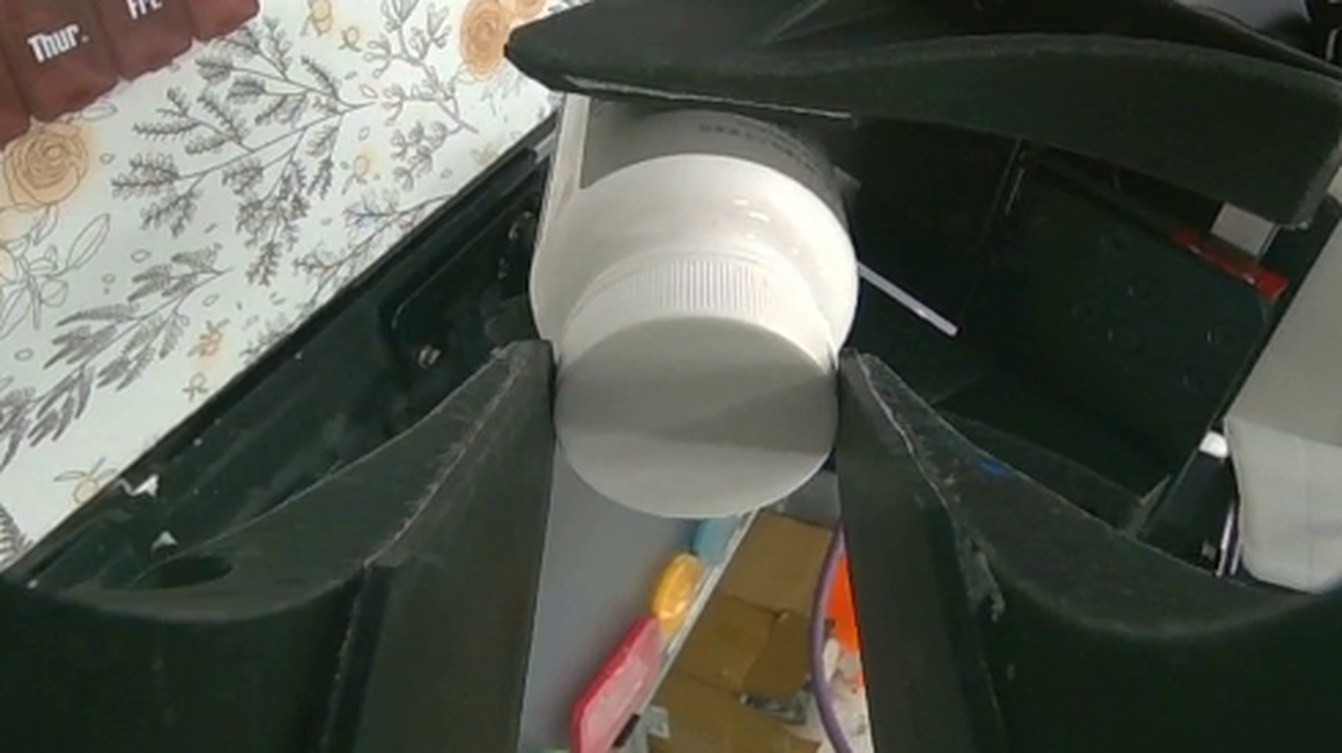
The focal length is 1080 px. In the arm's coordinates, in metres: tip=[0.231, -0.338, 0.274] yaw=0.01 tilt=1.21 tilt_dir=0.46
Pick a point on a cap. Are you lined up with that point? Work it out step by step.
Cap: at (699, 354)
Spot straight below the gripper: (694, 372)
Error right in the image ≈ -0.009 m
Error up in the image ≈ 0.009 m
Image right, in the arm's axes = (cos(yaw), sin(yaw)) = (cos(0.01), sin(0.01)) = (1.000, 0.010)
Image up, in the arm's axes = (-sin(yaw), cos(yaw)) = (-0.010, 1.000)
Move = error right × image right + error up × image up = -0.009 × (1.000, 0.010) + 0.009 × (-0.010, 1.000) = (-0.009, 0.009) m
New position = tip + move = (0.231, -0.338) + (-0.009, 0.009) = (0.222, -0.329) m
Distance to move = √((-0.009)² + 0.009²) = 0.013 m
Lined up (within 0.02 m)? 0.013 < 0.02, so yes
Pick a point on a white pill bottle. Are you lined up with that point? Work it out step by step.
White pill bottle: at (691, 266)
Spot straight below the gripper: (694, 372)
Error right in the image ≈ -0.003 m
Error up in the image ≈ 0.018 m
Image right, in the arm's axes = (cos(yaw), sin(yaw)) = (cos(0.01), sin(0.01)) = (1.000, 0.010)
Image up, in the arm's axes = (-sin(yaw), cos(yaw)) = (-0.010, 1.000)
Move = error right × image right + error up × image up = -0.003 × (1.000, 0.010) + 0.018 × (-0.010, 1.000) = (-0.003, 0.018) m
New position = tip + move = (0.231, -0.338) + (-0.003, 0.018) = (0.228, -0.320) m
Distance to move = √((-0.003)² + 0.018²) = 0.018 m
Lined up (within 0.02 m)? 0.018 < 0.02, so yes
